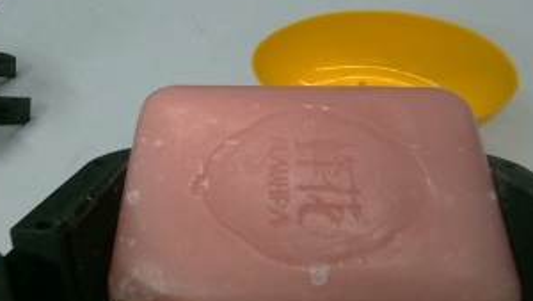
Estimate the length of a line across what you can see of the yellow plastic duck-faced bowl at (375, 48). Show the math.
Actual size ≈ 12.4 cm
Edges: (269, 37), (517, 80)
Apparent size = √((517 - 269)² + (80 - 37)²) = 252 px
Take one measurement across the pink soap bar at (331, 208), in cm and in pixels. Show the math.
Actual size ≈ 7.6 cm
Edges: (123, 208), (498, 208)
Apparent size = 498 - 123 = 375 px
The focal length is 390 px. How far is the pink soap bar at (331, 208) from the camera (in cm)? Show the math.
Depth = focal length · actual size / apparent size = 390 · 7.6 / 375 = 7.9 cm
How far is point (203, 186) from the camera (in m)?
0.078
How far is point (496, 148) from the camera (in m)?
0.205
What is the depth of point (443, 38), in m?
0.192
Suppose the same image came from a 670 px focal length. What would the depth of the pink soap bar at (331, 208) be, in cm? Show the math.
Depth = focal length · actual size / apparent size = 670 · 7.6 / 375 = 13.6 cm
